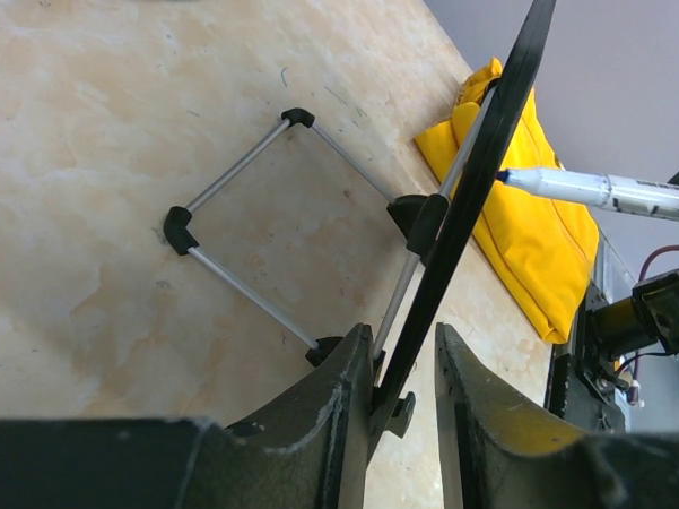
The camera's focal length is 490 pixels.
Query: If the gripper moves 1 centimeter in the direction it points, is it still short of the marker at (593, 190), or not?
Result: Yes.
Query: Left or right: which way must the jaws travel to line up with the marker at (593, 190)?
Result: right
